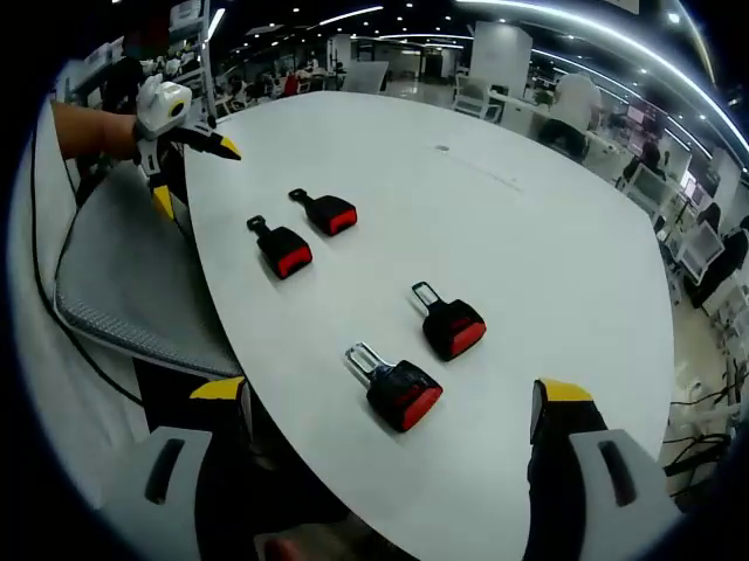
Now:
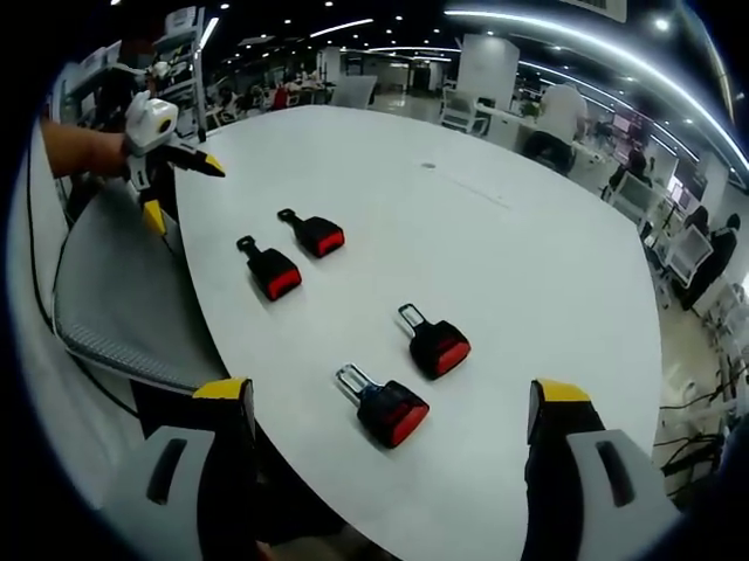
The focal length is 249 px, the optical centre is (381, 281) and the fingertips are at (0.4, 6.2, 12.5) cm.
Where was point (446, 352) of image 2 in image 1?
[461, 332]
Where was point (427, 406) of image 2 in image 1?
[440, 388]
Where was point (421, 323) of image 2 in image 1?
[436, 301]
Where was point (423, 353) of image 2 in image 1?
[436, 333]
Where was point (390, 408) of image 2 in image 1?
[401, 390]
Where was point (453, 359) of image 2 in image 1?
[468, 339]
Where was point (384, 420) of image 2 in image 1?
[395, 403]
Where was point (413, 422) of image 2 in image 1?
[425, 405]
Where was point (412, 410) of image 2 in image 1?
[424, 392]
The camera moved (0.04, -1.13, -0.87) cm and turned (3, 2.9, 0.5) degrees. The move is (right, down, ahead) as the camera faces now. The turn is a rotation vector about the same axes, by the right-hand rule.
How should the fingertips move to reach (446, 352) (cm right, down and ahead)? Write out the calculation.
In image 1: (461, 332)
Lens distortion: small
With the camera's turn undone = (461, 332) rotated by (-3, -2.9, -0.5) degrees = (449, 344)
Disparity in y = 344 − 352 = -8 px, too small to triangulate
Depth ≈ 24.0 cm
Right of the camera ≈ 6.6 cm
Down from the camera ≈ 7.2 cm
From the fingertips = (right, down, depth) − fingertips = (6.6, 7.2, 24.0) − (0.4, 6.2, 12.5) = (6.2, 1.0, 11.5) cm
Would closing now pinch that exact spot? no
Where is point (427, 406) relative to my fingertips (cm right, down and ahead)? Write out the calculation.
In image 1: (440, 388)
Lens distortion: small
With the camera's turn undone = (440, 388) rotated by (-3, -2.9, -0.5) degrees = (429, 402)
Disparity in y = 402 − 406 = -4 px, too small to triangulate
Depth ≈ 20.5 cm
Right of the camera ≈ 4.3 cm
Down from the camera ≈ 11.5 cm
From the fingertips = (right, down, depth) − fingertips = (4.3, 11.5, 20.5) − (0.4, 6.2, 12.5) = (3.9, 5.3, 8.0) cm
Would closing now pinch that exact spot? no
